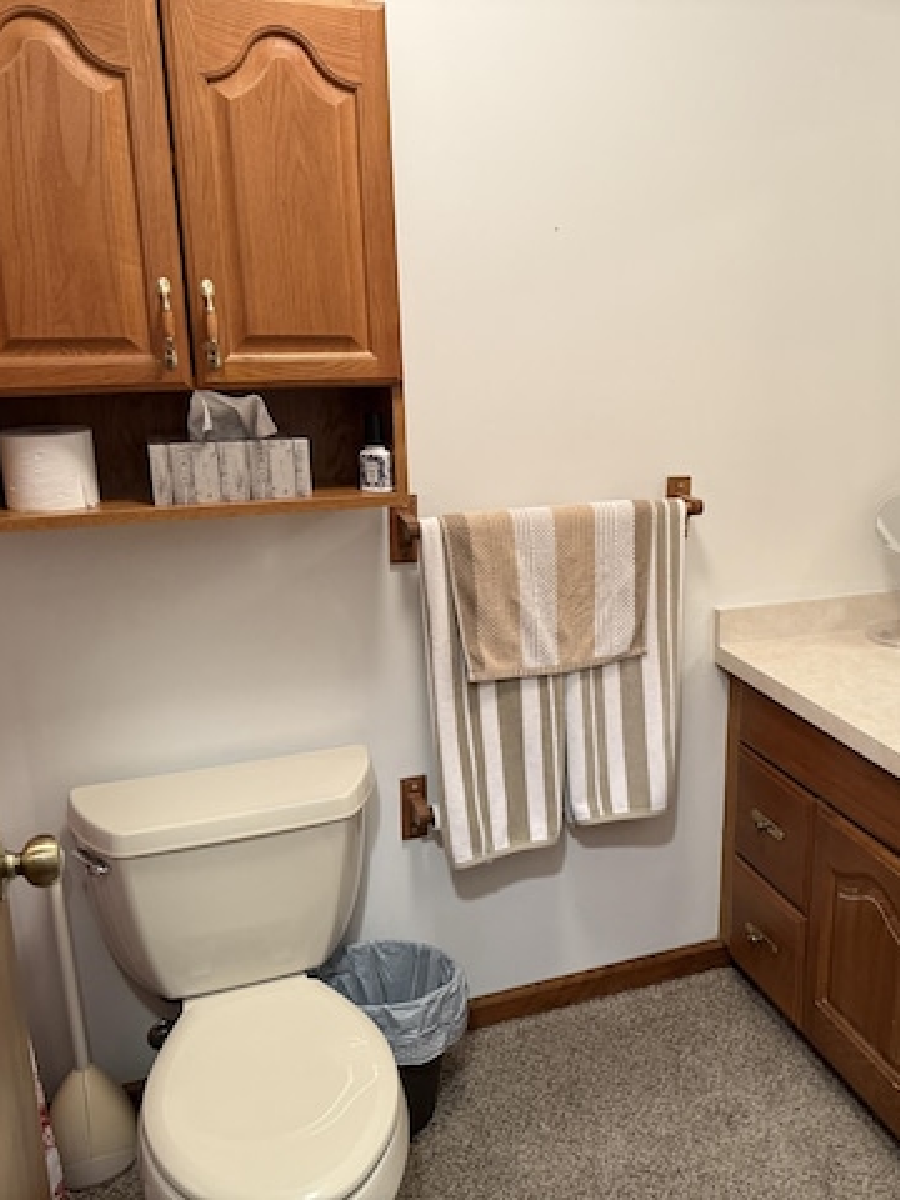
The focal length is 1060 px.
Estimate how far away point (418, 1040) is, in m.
2.04
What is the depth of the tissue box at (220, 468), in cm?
170.4
